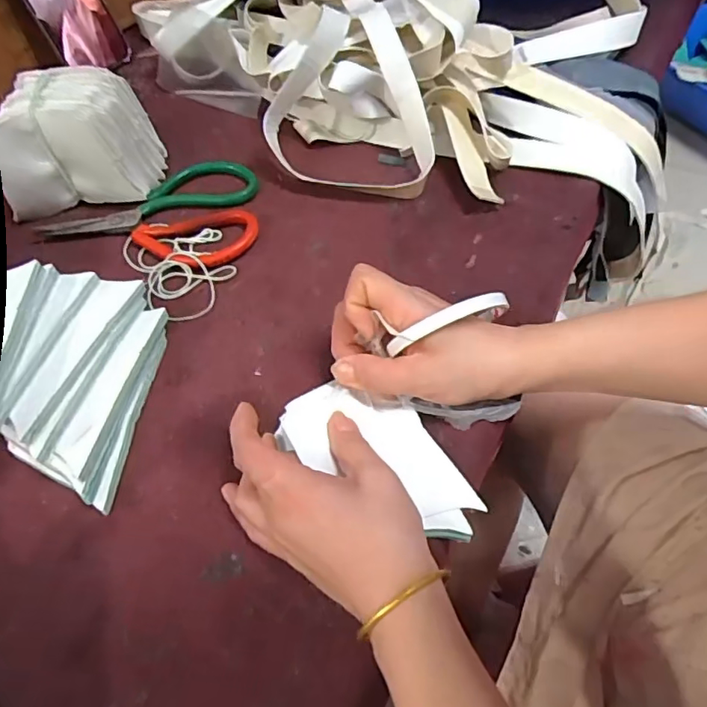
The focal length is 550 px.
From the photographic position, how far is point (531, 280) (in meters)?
0.424

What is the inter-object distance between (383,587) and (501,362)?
14.4 centimetres

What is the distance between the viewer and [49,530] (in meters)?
0.341

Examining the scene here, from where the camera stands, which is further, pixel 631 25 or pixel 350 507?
pixel 631 25

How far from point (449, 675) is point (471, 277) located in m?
0.283

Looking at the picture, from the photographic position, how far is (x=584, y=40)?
50.6 centimetres

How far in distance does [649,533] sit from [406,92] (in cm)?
38.3

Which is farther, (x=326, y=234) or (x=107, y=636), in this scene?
(x=326, y=234)

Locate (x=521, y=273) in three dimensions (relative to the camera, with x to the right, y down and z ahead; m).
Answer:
(0.130, -0.062, 0.427)

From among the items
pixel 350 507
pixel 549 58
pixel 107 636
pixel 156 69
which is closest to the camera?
pixel 350 507

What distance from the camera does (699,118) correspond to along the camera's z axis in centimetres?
130.6

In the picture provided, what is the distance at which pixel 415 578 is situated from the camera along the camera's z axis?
0.261m

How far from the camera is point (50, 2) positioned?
1.771ft

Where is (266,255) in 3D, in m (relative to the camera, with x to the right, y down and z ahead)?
(-0.070, -0.078, 0.442)

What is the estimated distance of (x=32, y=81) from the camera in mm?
438

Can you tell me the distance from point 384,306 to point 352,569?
0.144 m

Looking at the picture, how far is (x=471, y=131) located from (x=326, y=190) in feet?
0.453

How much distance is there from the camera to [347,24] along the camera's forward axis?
0.462 metres

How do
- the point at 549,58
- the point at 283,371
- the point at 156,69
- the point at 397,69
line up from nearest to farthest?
the point at 283,371 < the point at 397,69 < the point at 549,58 < the point at 156,69

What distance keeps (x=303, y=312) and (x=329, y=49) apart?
224mm

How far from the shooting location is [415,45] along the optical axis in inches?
19.25

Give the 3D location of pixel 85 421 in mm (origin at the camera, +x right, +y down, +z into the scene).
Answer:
(-167, 43, 343)

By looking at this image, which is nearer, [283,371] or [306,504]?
[306,504]
